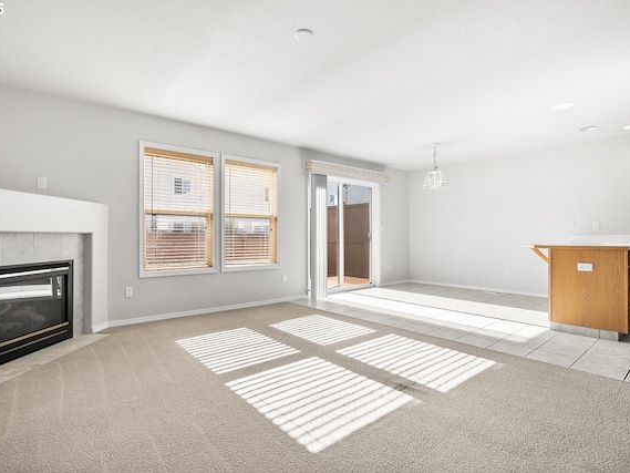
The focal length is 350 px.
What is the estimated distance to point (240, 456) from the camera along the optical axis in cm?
170

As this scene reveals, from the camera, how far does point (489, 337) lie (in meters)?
3.70

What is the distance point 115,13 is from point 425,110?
3303 millimetres

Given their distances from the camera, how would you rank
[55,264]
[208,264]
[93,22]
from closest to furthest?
[93,22]
[55,264]
[208,264]

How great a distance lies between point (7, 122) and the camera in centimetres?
347

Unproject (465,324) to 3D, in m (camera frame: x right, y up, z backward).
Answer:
(1.79, -1.04, -4.25)

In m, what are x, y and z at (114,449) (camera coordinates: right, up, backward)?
(-1.00, -1.06, -1.75)

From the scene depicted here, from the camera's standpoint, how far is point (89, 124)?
13.1 feet

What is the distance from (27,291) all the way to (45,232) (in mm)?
568

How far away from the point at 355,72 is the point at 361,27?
0.72 m

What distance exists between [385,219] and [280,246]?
287cm

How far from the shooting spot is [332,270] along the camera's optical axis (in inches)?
288

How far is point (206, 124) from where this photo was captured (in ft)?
15.7

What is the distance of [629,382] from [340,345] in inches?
85.7

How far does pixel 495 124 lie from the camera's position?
191 inches

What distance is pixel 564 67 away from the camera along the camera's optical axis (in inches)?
127

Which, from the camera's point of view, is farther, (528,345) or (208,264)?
(208,264)

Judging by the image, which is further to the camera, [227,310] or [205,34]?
[227,310]

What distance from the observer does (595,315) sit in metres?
3.74

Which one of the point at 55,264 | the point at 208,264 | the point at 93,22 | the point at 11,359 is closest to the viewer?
the point at 93,22

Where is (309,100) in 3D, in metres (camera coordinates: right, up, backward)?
(-0.06, 1.53, -3.98)

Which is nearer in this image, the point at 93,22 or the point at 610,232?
the point at 93,22

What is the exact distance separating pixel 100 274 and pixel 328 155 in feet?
13.7
